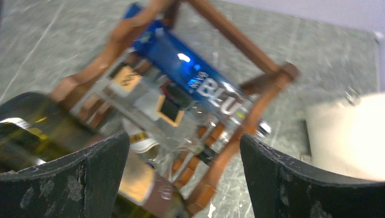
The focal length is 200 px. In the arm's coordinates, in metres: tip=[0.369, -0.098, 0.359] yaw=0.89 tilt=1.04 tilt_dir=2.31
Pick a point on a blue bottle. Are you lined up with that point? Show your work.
Blue bottle: pixel (200, 74)
Where the gripper would land if it went straight down: (161, 135)
Offset right in the picture ≈ 0.057 m
Offset up in the picture ≈ 0.096 m
Picture right, in the arm's axes = (cos(yaw), sin(yaw)) = (cos(0.89), sin(0.89)) = (0.629, 0.777)
Picture up, in the arm's axes = (-sin(yaw), cos(yaw)) = (-0.777, 0.629)
Move = offset right * picture right + offset up * picture up = 0.057 * (0.629, 0.777) + 0.096 * (-0.777, 0.629) = (-0.039, 0.105) m
Target = tip + move = (0.369, -0.098) + (-0.039, 0.105) = (0.330, 0.007) m
Length of the move = sqrt((-0.039)^2 + 0.105^2) = 0.112 m
Lined up (within 0.02 m)? 0.112 >= 0.02, so no
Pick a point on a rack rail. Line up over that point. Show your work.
Rack rail: pixel (268, 87)
Where the gripper would land if it went straight down: (161, 135)
Offset right in the picture ≈ 0.147 m
Offset up in the picture ≈ 0.071 m
Picture right, in the arm's axes = (cos(yaw), sin(yaw)) = (cos(0.89), sin(0.89)) = (0.629, 0.777)
Picture up, in the arm's axes = (-sin(yaw), cos(yaw)) = (-0.777, 0.629)
Move = offset right * picture right + offset up * picture up = 0.147 * (0.629, 0.777) + 0.071 * (-0.777, 0.629) = (0.037, 0.159) m
Target = tip + move = (0.369, -0.098) + (0.037, 0.159) = (0.406, 0.061) m
Length of the move = sqrt(0.037^2 + 0.159^2) = 0.163 m
Lined up before the move (within 0.02 m)? 0.163 >= 0.02, so no
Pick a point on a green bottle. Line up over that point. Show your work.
Green bottle: pixel (27, 136)
Where the gripper would land if it went straight down: (161, 135)
Offset right in the picture ≈ -0.123 m
Offset up in the picture ≈ -0.003 m
Picture right, in the arm's axes = (cos(yaw), sin(yaw)) = (cos(0.89), sin(0.89)) = (0.629, 0.777)
Picture up, in the arm's axes = (-sin(yaw), cos(yaw)) = (-0.777, 0.629)
Move = offset right * picture right + offset up * picture up = -0.123 * (0.629, 0.777) + (-0.003) * (-0.777, 0.629) = (-0.075, -0.097) m
Target = tip + move = (0.369, -0.098) + (-0.075, -0.097) = (0.294, -0.195) m
Length of the move = sqrt((-0.075)^2 + (-0.097)^2) = 0.123 m
Lined up before the move (within 0.02 m)? 0.123 >= 0.02, so no
